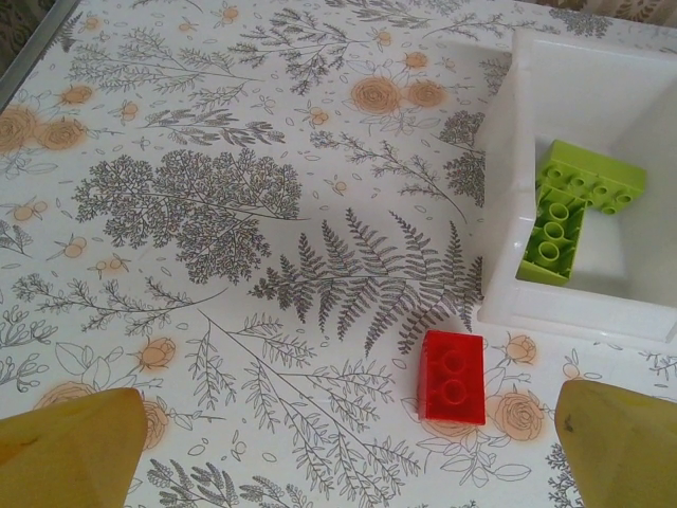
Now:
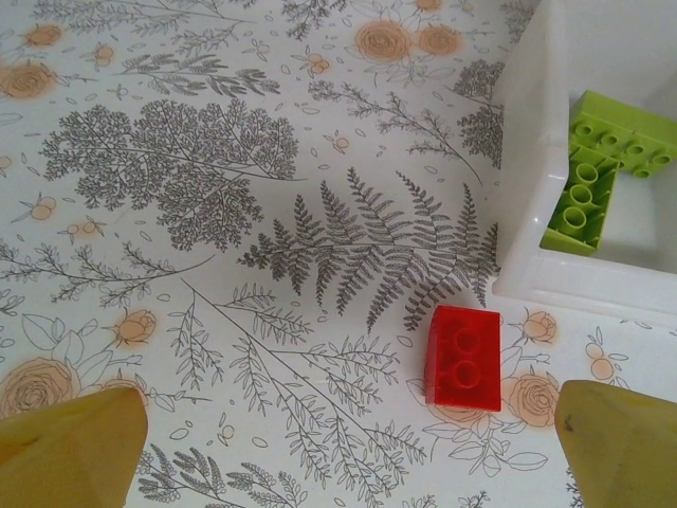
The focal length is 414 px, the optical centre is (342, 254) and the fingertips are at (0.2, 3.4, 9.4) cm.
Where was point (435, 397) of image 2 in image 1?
[426, 413]
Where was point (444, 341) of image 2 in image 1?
[434, 362]
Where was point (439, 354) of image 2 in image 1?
[429, 374]
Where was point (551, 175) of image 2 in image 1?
[522, 217]
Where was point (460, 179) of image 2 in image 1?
[447, 217]
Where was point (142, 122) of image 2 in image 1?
[162, 169]
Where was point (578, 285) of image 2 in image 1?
[553, 311]
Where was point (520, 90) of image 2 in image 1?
[498, 139]
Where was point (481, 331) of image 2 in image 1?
[467, 353]
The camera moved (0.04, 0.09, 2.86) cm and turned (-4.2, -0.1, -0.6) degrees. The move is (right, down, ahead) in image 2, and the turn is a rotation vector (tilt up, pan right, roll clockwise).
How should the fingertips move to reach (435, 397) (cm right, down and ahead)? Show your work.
Match in image 1: (426, 413)
Lens distortion: small
Corrected for the turn = (426, 413) rotated by (4.2, 0.1, 0.6) degrees = (423, 380)
Shift in y = 380 - 397 = -17 px
Pixels from centre = 380 - 254 = 126 px
Depth = (focal length × move down - pixels from centre × move ahead) / shift = (414 × 0.09 - 126 × 2.86) / (-17) = (37.26 - 360.36) / (-17) = -323.1 / (-17) = 19.0 cm
Right of the camera = (x - centre x) × depth / focal length = (435 - 342) × 19.0 / 414 = 4.3 cm
Down from the camera = (y - centre y) × depth / focal length = (397 - 254) × 19.0 / 414 = 6.6 cm
Offset = (right, down, depth) - fingertips = (4.3, 6.6, 19.0) - (0.2, 3.4, 9.4) = (4.1, 3.2, 9.6) cm
Would closing now pinch that exact spot? no
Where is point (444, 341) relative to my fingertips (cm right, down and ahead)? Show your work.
Match in image 1: (434, 362)
Lens distortion: small
Corrected for the turn = (434, 362) rotated by (4.2, 0.1, 0.6) degrees = (432, 331)
Shift in x = 432 - 444 = -12 px
Pixels from centre = 432 - 342 = 90 px
Depth = (focal length × move right - pixels from centre × move ahead) / shift = (414 × 0.04 - 90 × 2.86) / (-12) = (16.56 - 257.4) / (-12) = -240.84 / (-12) = 20.1 cm
Right of the camera = (x - centre x) × depth / focal length = (444 - 342) × 20.1 / 414 = 5.0 cm
Down from the camera = (y - centre y) × depth / focal length = (341 - 254) × 20.1 / 414 = 4.2 cm
Offset = (right, down, depth) - fingertips = (5.0, 4.2, 20.1) - (0.2, 3.4, 9.4) = (4.8, 0.8, 10.7) cm
Would closing now pinch that exact spot? no
